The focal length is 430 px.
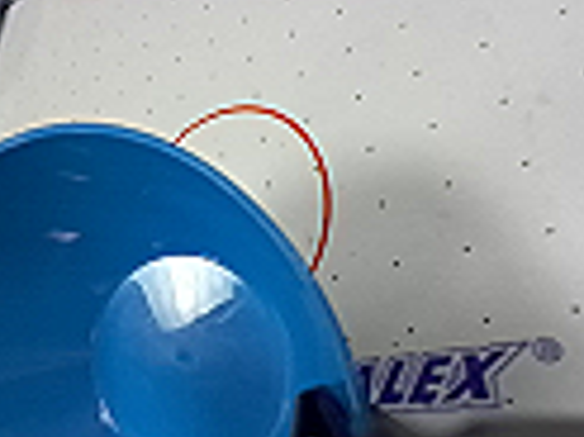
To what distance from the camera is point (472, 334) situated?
15.3 cm

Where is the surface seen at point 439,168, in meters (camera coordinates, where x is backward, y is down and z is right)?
(-0.172, -0.020, 0.057)

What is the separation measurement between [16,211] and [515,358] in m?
0.172

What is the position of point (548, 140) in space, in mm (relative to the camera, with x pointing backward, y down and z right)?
(-156, -27, 89)

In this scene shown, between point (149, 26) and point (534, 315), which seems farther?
point (149, 26)

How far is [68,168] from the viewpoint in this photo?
0.123 m

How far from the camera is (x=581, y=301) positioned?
0.141 m

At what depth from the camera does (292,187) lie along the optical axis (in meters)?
0.203

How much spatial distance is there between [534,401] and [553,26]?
13.2cm

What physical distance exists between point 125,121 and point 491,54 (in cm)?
21.4

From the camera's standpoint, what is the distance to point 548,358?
0.141m

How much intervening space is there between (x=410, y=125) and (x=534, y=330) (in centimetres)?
8.8

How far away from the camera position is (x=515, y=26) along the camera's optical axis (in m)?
0.170

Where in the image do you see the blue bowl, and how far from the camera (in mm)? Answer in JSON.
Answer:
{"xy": [106, 306], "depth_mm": 180}

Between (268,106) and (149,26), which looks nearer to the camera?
(268,106)

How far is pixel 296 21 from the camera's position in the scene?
0.224 metres

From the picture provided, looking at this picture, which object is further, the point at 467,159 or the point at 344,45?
the point at 344,45

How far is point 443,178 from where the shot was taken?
0.170 m
